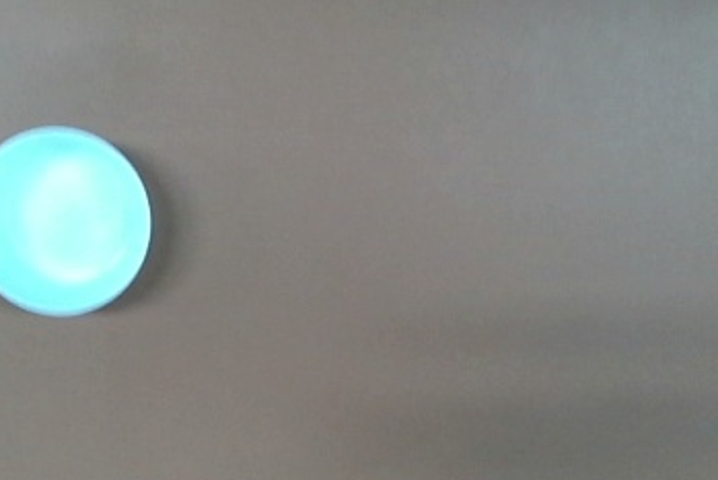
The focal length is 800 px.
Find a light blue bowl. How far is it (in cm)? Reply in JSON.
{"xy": [60, 223], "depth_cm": 54.9}
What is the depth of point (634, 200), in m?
0.567
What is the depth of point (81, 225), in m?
0.550
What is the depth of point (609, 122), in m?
0.560
